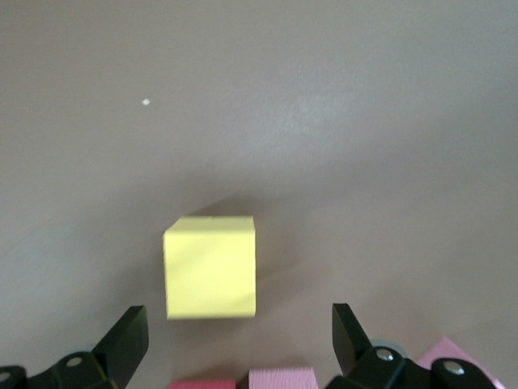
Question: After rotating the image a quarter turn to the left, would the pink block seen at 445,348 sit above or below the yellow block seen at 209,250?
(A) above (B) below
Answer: A

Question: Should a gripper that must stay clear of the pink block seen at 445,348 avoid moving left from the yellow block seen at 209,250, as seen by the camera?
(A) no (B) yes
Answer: A

